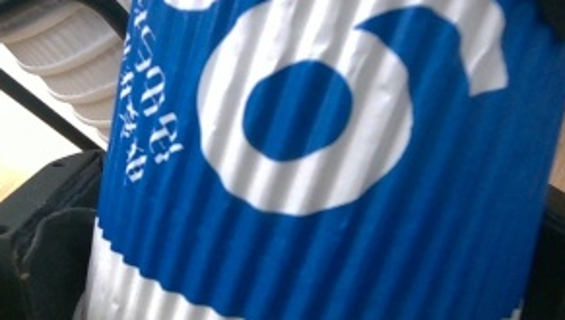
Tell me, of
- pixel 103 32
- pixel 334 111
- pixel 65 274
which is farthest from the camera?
pixel 103 32

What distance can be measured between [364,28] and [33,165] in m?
0.322

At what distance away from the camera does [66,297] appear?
0.239 feet

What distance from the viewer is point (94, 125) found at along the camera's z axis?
16.3 centimetres

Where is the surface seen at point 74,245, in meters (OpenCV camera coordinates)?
(-0.039, 0.016, 0.075)

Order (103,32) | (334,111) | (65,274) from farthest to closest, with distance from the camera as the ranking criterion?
(103,32)
(65,274)
(334,111)

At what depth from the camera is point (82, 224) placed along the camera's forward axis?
7.7cm

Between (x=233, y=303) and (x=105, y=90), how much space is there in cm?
11.7

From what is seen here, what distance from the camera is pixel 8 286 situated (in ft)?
0.208

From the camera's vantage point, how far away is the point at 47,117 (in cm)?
16.6

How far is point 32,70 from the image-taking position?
143mm

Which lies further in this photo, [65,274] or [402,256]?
[65,274]

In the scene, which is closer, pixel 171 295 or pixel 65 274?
pixel 171 295

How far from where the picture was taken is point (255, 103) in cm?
4.4

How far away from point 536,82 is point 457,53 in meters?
0.011

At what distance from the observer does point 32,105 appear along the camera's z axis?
0.524ft

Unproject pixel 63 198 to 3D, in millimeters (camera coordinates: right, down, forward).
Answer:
(-42, 7, 78)

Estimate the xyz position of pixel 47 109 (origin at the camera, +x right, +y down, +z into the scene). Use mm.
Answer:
(-96, -21, 165)

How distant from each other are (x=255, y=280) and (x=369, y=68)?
0.026 meters

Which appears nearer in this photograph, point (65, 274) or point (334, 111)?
point (334, 111)

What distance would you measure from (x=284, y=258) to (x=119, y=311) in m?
0.027

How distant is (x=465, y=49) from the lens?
1.61 inches

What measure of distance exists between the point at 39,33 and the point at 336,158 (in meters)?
0.121
